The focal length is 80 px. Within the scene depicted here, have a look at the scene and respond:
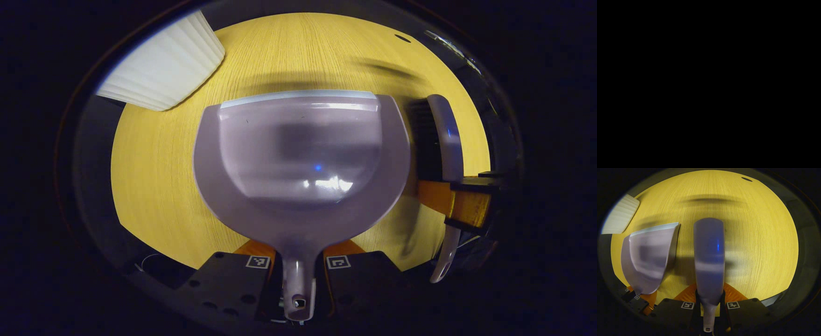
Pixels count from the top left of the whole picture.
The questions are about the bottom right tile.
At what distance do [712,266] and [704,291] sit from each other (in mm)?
42

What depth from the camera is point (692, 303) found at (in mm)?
66

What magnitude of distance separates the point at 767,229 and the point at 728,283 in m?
0.163

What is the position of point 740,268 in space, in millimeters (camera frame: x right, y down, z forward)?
(63, 37, 135)

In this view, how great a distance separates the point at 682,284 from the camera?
14.1cm

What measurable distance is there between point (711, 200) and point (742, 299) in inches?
8.27

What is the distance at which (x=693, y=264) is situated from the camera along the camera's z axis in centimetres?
13.7

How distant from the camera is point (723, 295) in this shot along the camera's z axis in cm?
8.6

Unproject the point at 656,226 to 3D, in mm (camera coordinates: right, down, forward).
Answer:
(-124, -70, 136)

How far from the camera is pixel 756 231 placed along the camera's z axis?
0.129 metres

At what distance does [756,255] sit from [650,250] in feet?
0.779

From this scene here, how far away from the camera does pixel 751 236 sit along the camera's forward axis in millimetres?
130

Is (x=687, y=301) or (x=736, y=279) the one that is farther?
(x=736, y=279)

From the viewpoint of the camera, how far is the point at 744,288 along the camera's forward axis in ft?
0.451

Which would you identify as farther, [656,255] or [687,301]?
[656,255]

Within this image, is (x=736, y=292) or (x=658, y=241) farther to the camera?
(x=658, y=241)

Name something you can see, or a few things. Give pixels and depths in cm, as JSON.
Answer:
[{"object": "broom", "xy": [708, 259], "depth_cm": 8.0}, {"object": "tabletop", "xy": [759, 238], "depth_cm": 12.9}]

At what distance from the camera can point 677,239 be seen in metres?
0.135
